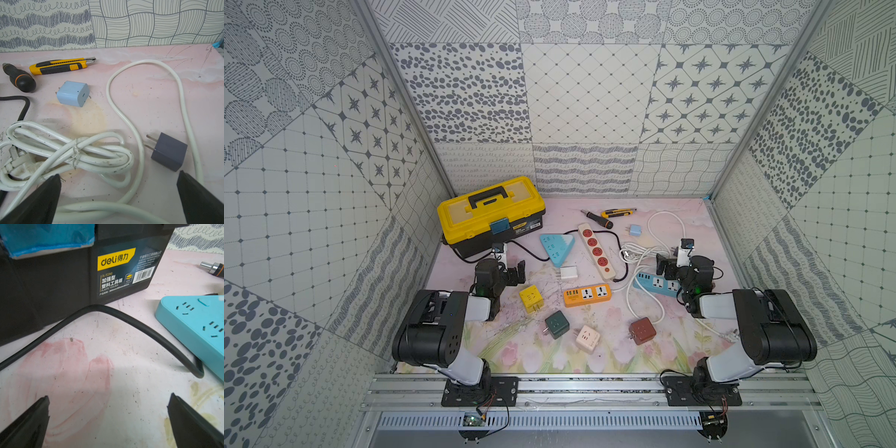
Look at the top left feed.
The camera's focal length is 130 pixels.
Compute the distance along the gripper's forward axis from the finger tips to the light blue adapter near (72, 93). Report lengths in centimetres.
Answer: 14.6
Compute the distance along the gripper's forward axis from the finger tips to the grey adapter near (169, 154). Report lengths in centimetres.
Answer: 4.8
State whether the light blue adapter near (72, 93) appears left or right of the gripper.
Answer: left
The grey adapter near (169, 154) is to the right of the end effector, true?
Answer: Yes
